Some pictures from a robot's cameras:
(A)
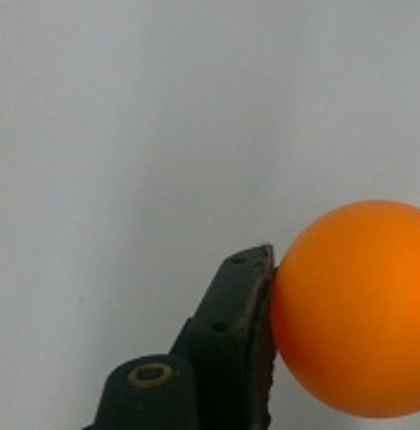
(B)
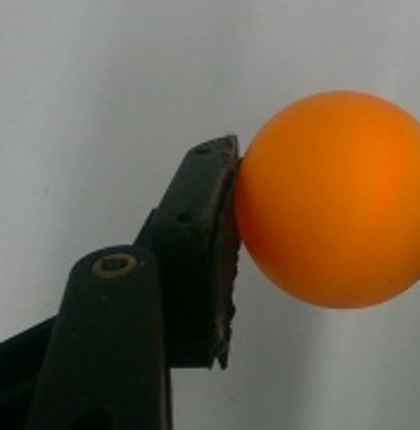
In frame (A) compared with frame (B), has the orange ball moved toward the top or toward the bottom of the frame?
toward the bottom
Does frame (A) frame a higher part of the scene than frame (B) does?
yes
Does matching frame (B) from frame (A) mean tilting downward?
yes
